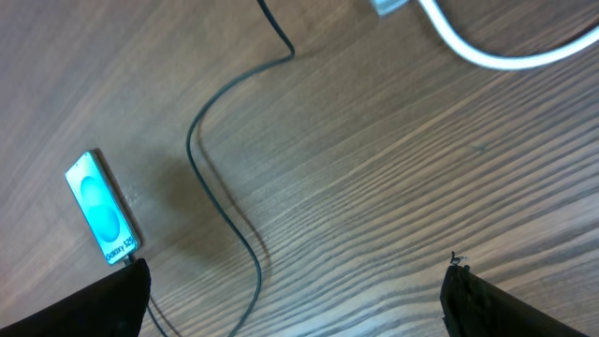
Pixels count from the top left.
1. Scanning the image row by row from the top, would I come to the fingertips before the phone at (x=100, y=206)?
no
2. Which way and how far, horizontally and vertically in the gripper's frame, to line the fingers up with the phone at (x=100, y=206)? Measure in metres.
0.259 m to the left, 0.139 m down
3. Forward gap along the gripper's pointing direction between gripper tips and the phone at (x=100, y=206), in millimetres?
265 mm
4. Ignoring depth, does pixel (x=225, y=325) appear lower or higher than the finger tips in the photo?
lower
